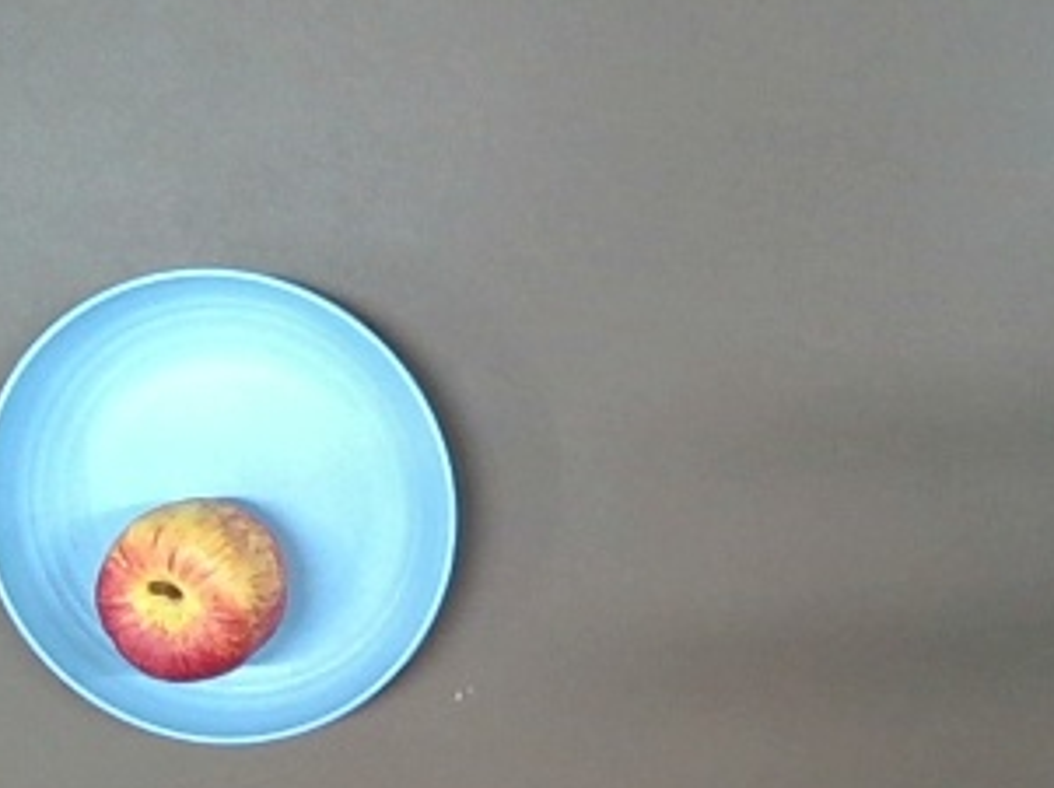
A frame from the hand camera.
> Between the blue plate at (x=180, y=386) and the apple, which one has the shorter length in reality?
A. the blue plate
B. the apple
B.
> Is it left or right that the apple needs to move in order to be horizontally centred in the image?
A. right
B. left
A.
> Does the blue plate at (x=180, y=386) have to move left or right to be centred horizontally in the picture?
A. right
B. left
A.
